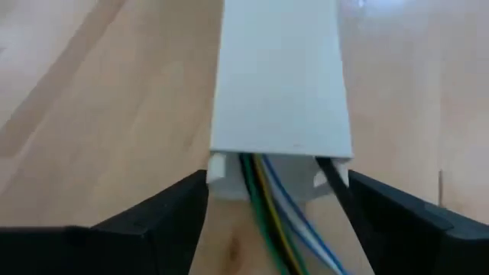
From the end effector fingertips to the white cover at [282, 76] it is 4.6 cm.
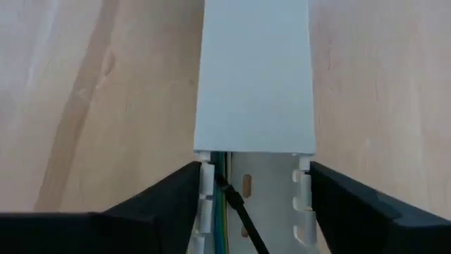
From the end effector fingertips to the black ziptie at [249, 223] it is 3.5 cm.
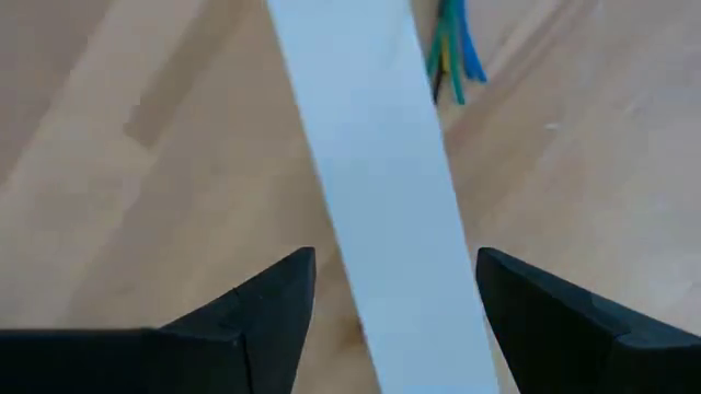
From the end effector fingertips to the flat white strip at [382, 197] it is 4.1 cm.
